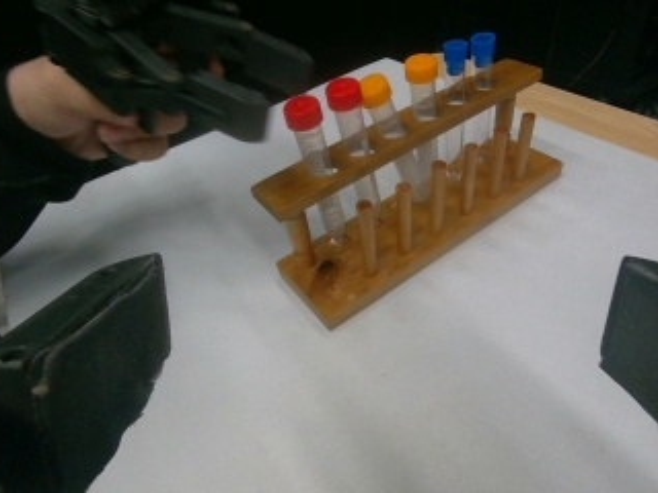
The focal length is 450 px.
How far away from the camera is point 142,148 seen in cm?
29.1

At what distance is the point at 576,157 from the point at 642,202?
0.072 meters

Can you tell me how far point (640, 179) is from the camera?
35.3 centimetres

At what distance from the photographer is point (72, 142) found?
0.974 feet

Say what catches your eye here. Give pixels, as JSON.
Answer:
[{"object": "rack", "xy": [418, 206]}]

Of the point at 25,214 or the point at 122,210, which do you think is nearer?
the point at 25,214

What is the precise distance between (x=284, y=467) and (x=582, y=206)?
0.287 m

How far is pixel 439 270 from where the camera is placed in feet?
1.045

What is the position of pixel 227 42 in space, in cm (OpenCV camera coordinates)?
(-5.9, -11.9, 26.0)

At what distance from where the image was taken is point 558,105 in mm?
491

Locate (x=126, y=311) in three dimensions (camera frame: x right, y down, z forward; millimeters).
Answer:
(-33, 11, 74)

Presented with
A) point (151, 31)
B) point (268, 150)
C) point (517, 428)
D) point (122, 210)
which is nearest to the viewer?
point (517, 428)

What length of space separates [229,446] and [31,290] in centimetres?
23.7

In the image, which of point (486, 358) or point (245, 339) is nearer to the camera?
point (486, 358)

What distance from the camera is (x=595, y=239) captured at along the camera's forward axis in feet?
1.038

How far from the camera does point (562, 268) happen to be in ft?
0.991

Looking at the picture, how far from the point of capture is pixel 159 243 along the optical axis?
0.389 m

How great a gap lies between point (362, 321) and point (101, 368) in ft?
0.780
